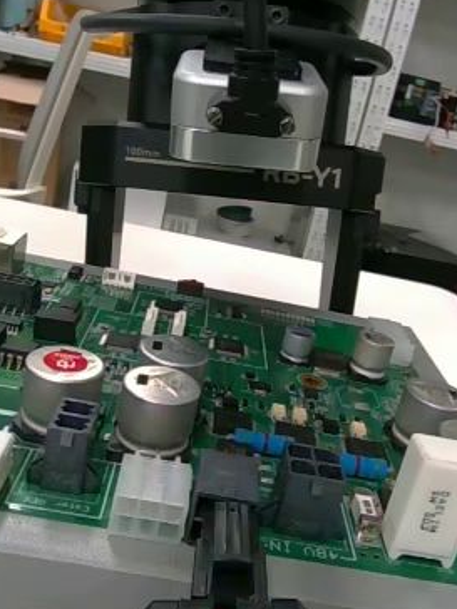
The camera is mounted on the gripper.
- Depth estimate for the spot at pixel (245, 233), please. Give it in cm. Format: JSON
- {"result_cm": 286.2}
- The capacitors at (156, 404) — depth in cm? Format: JSON
- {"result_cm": 14.7}
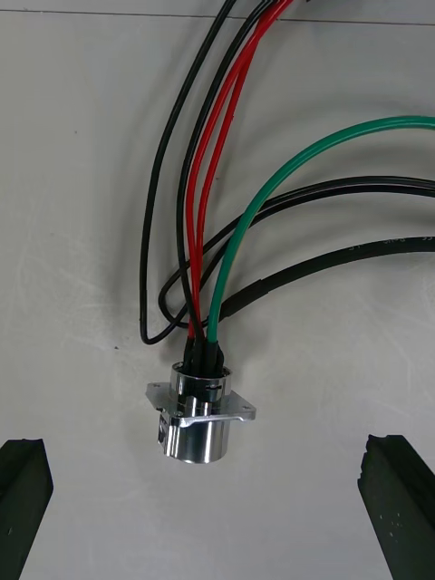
- Depth estimate for the spot at pixel (85, 523), please. Give it in cm. Format: JSON
- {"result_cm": 18.3}
- The round metal socket at (202, 421) — depth in cm? Format: JSON
- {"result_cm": 11.1}
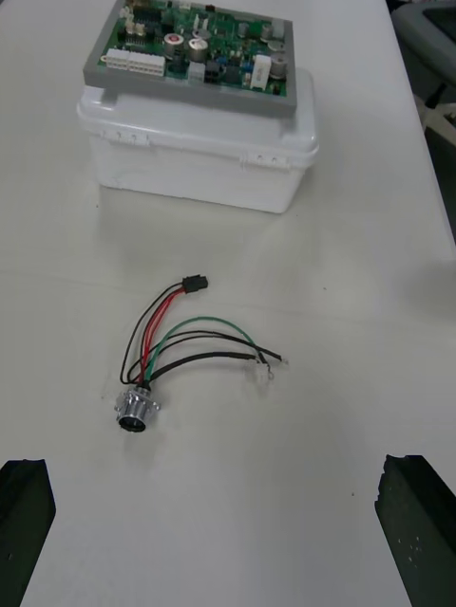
- Depth estimate for the spot at pixel (344, 23), please. Give it in cm. Format: JSON
- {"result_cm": 78.2}
- The harness at (139, 410) — depth in cm? Format: JSON
- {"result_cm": 31.1}
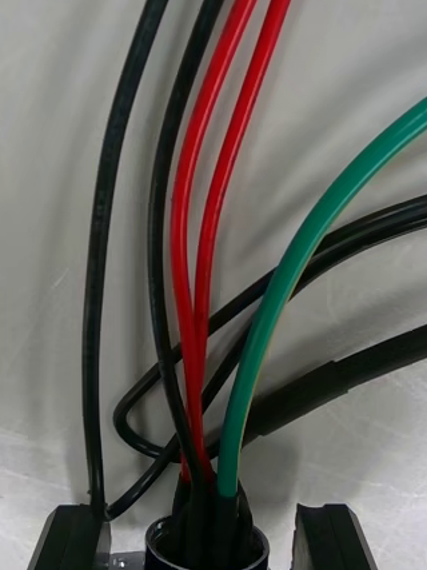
- Depth estimate for the spot at pixel (384, 309), please. Give it in cm. Format: JSON
- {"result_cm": 8.3}
- The spot at pixel (3, 183) — depth in cm? Format: JSON
- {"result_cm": 7.0}
